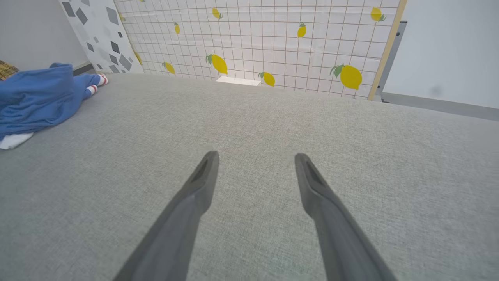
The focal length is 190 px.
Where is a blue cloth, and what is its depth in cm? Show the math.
Location: (44, 94)
Opposite edges: (40, 70), (54, 125)
Size in pixels = √((54 - 40)² + (125 - 70)²) = 57 px
Actual size ≈ 8.4 cm
Depth = focal length × actual size / size in pixels = 190 × 8.4 / 57 = 28.0 cm
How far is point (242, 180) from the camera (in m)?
0.19
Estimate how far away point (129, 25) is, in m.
1.00
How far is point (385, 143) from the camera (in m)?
0.22
